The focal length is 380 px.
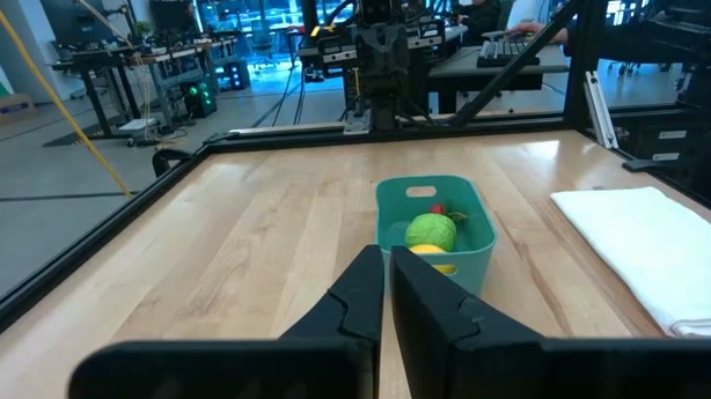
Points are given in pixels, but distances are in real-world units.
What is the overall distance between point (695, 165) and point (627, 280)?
0.616 m

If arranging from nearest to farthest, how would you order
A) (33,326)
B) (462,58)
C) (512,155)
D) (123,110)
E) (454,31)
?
(33,326) → (512,155) → (462,58) → (454,31) → (123,110)

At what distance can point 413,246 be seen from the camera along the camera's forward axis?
363 mm

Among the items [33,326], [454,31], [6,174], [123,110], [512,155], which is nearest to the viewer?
[33,326]

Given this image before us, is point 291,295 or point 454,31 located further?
point 454,31

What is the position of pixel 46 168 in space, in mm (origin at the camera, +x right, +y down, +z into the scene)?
(-3011, -305, 3604)

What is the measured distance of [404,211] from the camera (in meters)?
0.432

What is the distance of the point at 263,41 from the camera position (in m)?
4.827

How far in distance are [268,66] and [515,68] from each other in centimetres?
480.5

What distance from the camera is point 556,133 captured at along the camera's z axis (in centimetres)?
70.0

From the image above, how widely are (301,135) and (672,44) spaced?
758mm

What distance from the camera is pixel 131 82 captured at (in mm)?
4450

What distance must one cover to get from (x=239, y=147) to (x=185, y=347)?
2.571ft

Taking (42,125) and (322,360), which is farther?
(42,125)

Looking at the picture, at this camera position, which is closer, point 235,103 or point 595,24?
point 595,24

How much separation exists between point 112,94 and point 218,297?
5.090 m

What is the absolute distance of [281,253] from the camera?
1.384ft

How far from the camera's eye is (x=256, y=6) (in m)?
4.681

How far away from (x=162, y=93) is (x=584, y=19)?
4.615 m

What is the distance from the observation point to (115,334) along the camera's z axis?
1.064 feet

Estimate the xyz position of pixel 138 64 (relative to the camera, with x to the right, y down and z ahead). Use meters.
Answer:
(-2.269, -1.416, 3.875)

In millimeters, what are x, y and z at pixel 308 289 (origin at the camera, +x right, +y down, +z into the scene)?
(-45, 87, 361)

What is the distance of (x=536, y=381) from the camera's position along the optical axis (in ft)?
0.122
